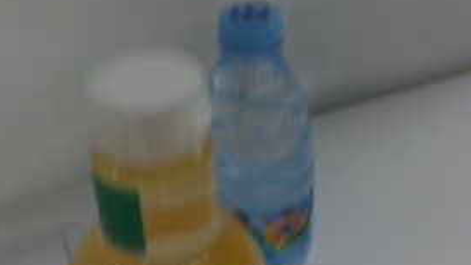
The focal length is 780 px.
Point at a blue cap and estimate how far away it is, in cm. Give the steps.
Location: (251, 21)
Edges: (219, 25), (282, 25)
Span in the image = 282 - 219 = 63 px
True span ≈ 3.0 cm
Depth = focal length × true span / span in the image = 780 × 3.0 / 63 = 37.1 cm
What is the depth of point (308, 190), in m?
0.40
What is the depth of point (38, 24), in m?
0.42
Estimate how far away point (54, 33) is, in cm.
42.9
